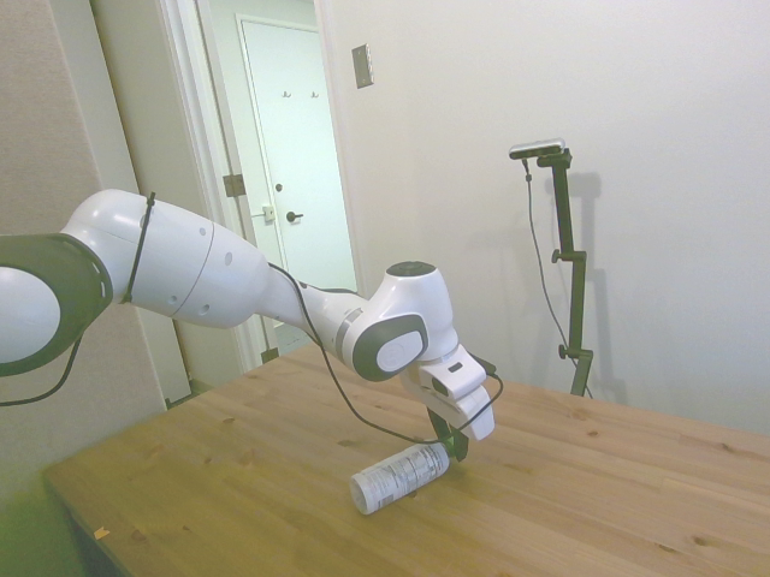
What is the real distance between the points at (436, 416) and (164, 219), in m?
0.517
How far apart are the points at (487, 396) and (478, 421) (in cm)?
3.7
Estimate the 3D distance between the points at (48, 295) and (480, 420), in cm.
51.8
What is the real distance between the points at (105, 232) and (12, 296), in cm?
10.1
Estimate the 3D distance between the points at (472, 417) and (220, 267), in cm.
38.8
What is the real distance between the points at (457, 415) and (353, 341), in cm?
20.3
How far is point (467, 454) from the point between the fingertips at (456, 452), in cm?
3.0
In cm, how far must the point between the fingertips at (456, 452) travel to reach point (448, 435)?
3.0
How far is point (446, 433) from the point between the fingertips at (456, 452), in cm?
3.5
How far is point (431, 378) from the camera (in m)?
0.664
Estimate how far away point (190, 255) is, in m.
0.448
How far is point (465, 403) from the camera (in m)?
0.646
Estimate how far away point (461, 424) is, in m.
0.684
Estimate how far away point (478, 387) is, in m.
0.662
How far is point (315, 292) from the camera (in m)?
0.673
